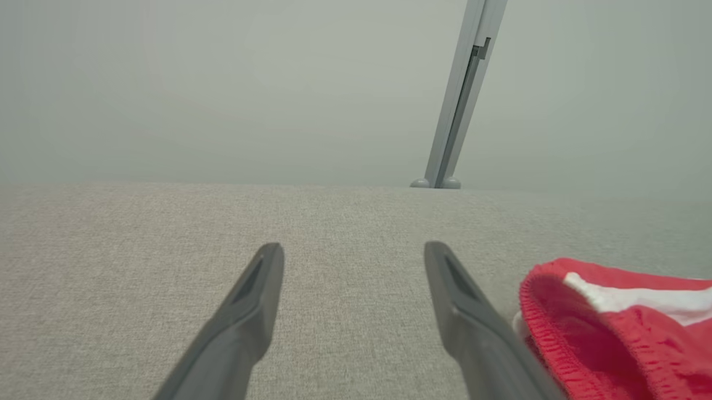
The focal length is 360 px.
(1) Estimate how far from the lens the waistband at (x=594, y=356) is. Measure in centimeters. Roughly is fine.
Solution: approximately 16 cm
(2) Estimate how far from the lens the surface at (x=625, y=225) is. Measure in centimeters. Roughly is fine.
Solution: approximately 38 cm
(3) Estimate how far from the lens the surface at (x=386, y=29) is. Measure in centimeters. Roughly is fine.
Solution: approximately 57 cm
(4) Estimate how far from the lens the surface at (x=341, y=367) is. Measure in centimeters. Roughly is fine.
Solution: approximately 18 cm
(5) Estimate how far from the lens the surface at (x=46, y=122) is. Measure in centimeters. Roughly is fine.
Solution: approximately 55 cm
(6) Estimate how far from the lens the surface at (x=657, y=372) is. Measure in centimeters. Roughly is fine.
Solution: approximately 13 cm
